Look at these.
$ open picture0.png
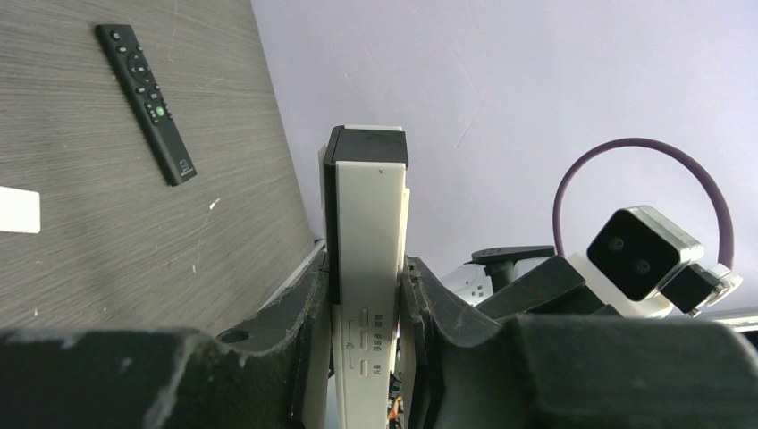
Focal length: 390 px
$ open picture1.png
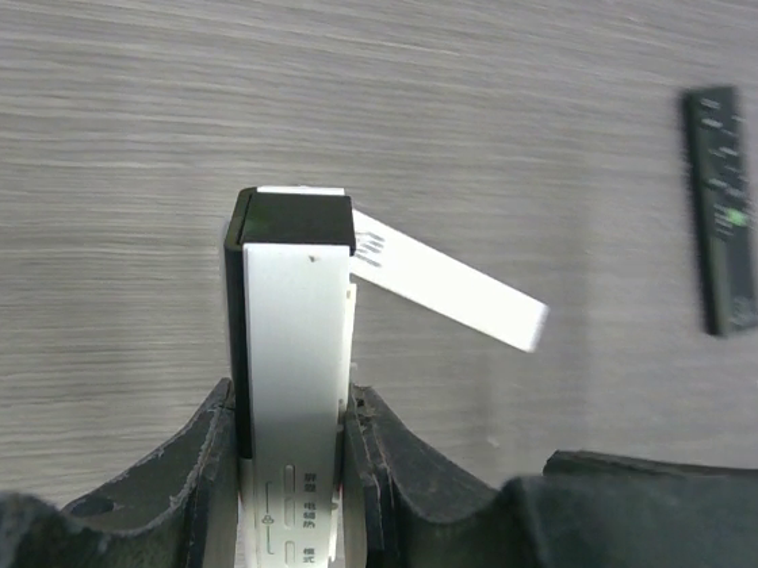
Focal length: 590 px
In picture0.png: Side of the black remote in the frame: left.
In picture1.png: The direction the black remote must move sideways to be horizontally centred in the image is left.
